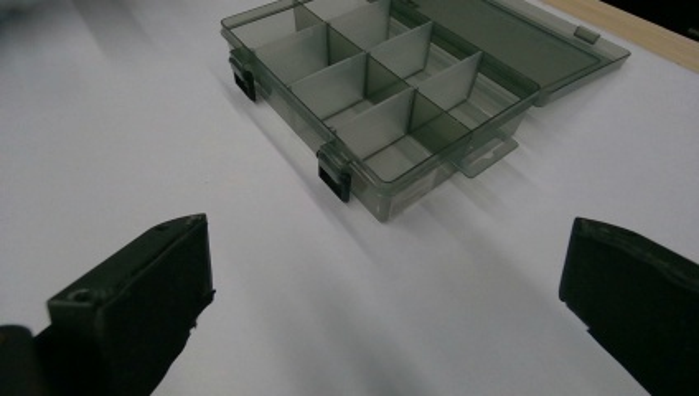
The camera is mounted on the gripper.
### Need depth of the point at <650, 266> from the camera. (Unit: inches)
around 2.6 inches

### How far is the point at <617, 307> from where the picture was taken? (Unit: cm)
around 7.3 centimeters

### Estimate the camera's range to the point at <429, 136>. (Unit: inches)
around 9.3 inches

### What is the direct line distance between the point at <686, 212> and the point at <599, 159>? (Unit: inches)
around 2.2 inches

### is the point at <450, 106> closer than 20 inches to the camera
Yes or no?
yes

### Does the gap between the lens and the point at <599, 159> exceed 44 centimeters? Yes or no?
no

